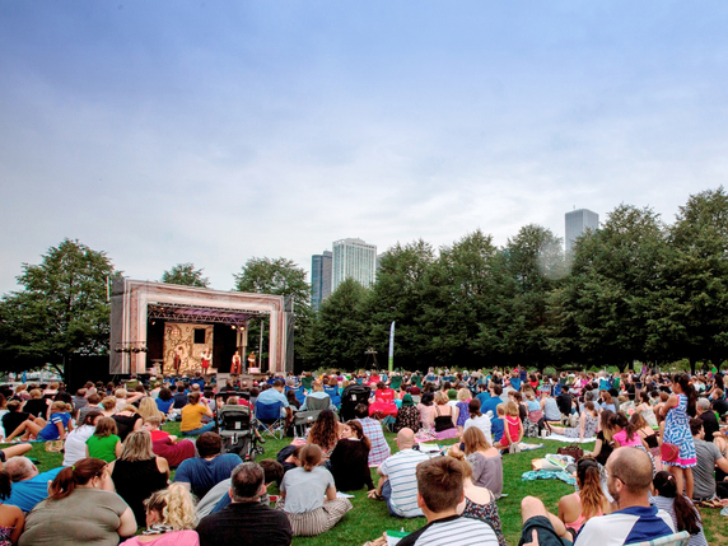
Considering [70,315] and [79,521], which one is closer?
[79,521]

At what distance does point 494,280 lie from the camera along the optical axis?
3454 cm

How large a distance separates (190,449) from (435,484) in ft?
17.6

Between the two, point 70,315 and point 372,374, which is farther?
point 70,315

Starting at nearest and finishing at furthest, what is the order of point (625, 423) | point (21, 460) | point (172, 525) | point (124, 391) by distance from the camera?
point (172, 525) < point (21, 460) < point (625, 423) < point (124, 391)

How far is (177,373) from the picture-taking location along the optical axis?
1110 inches

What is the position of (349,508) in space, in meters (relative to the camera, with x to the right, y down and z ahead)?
(-0.15, 2.37, 5.14)

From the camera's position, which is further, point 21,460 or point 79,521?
point 21,460

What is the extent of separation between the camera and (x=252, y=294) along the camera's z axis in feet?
87.7

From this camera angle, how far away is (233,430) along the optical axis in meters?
7.40

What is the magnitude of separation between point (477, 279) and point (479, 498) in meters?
33.2

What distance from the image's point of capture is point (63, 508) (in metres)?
3.27

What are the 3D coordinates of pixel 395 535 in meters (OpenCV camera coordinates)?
(0.26, 2.16, 4.21)

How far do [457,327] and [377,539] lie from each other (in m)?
30.7

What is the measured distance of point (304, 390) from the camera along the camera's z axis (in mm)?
15709

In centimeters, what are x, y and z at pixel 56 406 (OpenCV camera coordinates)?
(-560, 244, 927)

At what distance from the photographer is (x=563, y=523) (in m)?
3.27

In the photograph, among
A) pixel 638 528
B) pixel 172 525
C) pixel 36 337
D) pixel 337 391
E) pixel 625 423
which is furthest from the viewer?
pixel 36 337

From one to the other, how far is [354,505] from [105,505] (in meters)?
2.92

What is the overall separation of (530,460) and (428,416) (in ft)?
8.73

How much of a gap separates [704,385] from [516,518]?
12.5 metres

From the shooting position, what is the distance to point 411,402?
1150 cm

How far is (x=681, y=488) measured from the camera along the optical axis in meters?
4.93
